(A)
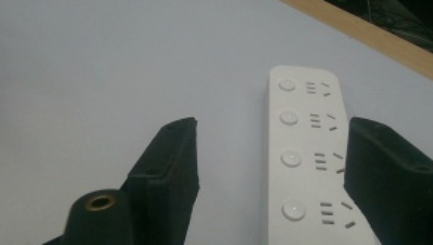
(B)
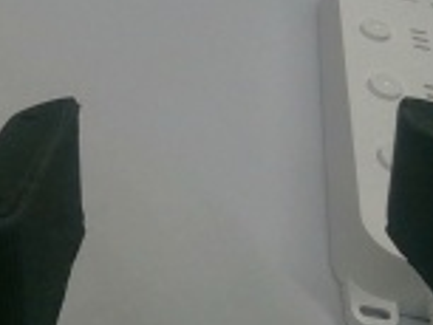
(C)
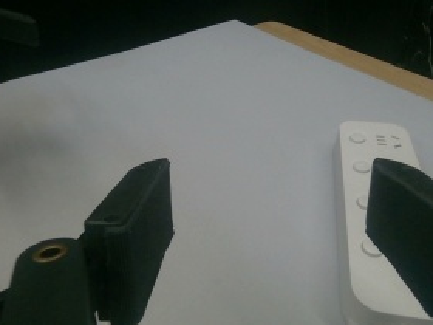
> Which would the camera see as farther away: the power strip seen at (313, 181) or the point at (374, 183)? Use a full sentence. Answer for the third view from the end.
Between the power strip seen at (313, 181) and the point at (374, 183), the greater distance from the camera belongs to the power strip seen at (313, 181).
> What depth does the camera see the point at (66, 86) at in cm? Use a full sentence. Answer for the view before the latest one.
The camera is separated from the point at (66, 86) by 27.3 cm.
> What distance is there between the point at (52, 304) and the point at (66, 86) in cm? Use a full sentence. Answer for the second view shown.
As the crow flies, the point at (52, 304) to the point at (66, 86) is 20.7 cm.
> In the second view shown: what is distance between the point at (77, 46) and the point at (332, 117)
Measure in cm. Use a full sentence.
From the point at (77, 46) to the point at (332, 117) it is 12.5 cm.
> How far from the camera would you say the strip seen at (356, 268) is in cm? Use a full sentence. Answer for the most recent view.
The distance between the camera and the strip seen at (356, 268) comes out to 21.2 cm.
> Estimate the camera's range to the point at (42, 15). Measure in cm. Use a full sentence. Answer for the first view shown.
The camera sees the point at (42, 15) at a depth of 41.3 cm.
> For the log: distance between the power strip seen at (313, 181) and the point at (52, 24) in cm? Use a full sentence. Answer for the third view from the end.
The real-world distance between the power strip seen at (313, 181) and the point at (52, 24) is approximately 35.7 cm.
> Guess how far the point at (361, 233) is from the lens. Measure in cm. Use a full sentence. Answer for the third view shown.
From the lens, the point at (361, 233) is about 23.3 cm away.
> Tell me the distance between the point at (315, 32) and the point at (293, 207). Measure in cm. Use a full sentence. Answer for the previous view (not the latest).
The estimated distance from the point at (293, 207) to the point at (315, 32) is 12.9 cm.
